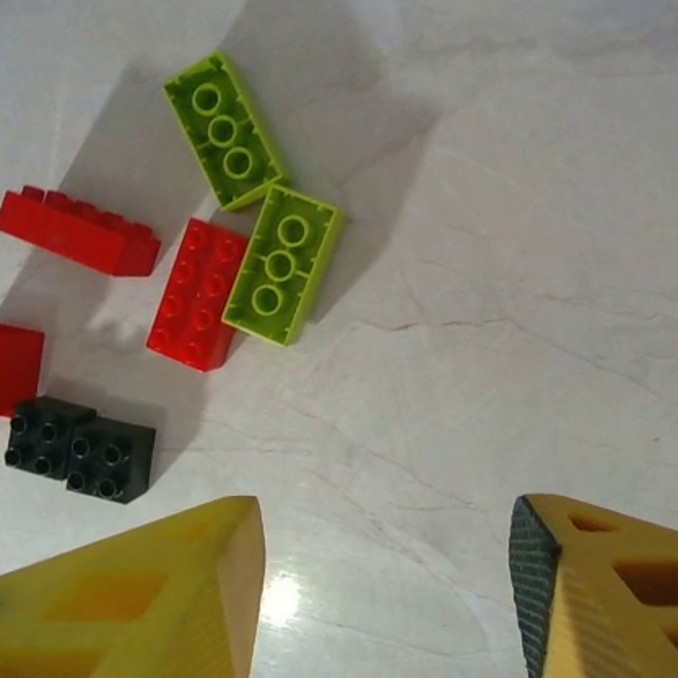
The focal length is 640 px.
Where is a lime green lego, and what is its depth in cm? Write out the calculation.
Pixel: (225, 126)
Edge pixels: (194, 147), (261, 113)
Size in the image = sqrt((261 - 194)**2 + (147 - 113)**2) = 75 px
Actual size ~ 3.4 cm
Distance = focal length * actual size / size in the image = 640 * 3.4 / 75 = 29.0 cm
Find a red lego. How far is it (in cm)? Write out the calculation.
Pixel: (90, 238)
Edge pixels: (4, 202), (155, 261)
Size in the image = sqrt((155 - 4)**2 + (261 - 202)**2) = 162 px
Actual size ~ 7.1 cm
Distance = focal length * actual size / size in the image = 640 * 7.1 / 162 = 28.0 cm
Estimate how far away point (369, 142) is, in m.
0.29
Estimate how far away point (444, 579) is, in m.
0.29
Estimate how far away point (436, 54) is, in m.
0.28
